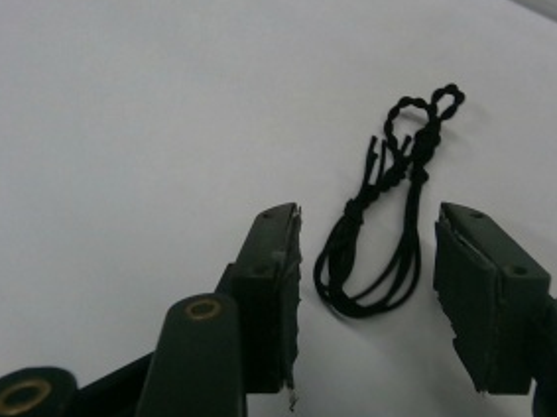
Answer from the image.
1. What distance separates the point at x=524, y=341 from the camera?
2.6 in.
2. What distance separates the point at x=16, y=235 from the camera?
5.9 in.
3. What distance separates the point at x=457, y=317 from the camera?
3.2 in.
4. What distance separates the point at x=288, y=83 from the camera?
5.9 in.
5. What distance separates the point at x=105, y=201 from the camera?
5.8 in.
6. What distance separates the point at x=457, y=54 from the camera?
5.5 in.
